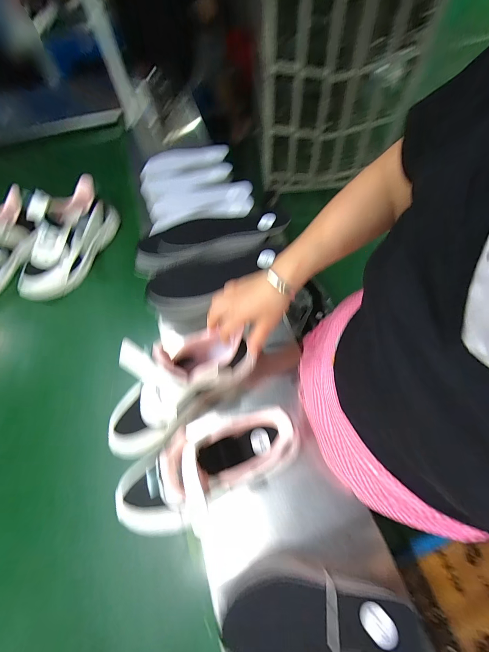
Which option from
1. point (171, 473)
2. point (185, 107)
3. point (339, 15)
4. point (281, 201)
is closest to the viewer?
point (171, 473)

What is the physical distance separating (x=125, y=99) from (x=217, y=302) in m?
0.813

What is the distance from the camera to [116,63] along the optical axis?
27.25 inches

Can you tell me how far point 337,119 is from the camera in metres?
1.309

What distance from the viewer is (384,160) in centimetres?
32.1

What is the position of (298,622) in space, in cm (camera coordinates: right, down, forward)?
(6.0, 32.7, 30.4)

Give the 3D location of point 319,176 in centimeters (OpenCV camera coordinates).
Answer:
(40.6, -81.0, 148.9)

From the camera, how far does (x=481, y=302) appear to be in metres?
0.152

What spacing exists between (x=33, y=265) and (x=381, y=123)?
63.42 inches

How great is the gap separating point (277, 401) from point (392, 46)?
5.032 feet

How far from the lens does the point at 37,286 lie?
0.583 m

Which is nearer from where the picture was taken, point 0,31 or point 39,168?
point 39,168

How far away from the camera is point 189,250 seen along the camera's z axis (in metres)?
0.495

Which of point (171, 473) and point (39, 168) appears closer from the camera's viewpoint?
point (171, 473)

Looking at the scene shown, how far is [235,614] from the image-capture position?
305 mm

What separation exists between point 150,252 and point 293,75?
1185 mm

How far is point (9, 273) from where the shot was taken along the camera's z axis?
24.70 inches

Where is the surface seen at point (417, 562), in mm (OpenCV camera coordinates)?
(292, 398, 464)

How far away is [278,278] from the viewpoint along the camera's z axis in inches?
13.57

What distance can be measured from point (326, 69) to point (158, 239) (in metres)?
1.169

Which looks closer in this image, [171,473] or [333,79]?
[171,473]

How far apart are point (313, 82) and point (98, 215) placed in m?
1.075

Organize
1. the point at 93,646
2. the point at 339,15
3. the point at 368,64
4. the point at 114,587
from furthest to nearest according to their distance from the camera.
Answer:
the point at 368,64 → the point at 339,15 → the point at 114,587 → the point at 93,646
